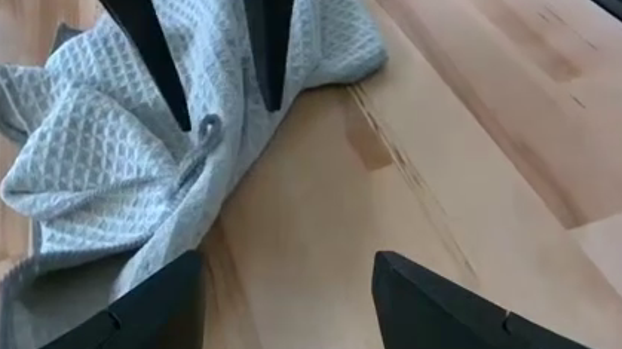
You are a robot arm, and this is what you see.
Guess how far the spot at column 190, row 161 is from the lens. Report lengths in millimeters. 210 mm.
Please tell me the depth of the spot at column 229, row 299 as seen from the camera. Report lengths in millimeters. 191 mm.
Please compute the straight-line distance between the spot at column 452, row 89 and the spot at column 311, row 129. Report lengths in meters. 0.073 m.
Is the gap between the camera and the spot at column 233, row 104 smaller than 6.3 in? No.
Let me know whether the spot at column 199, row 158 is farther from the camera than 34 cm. No.
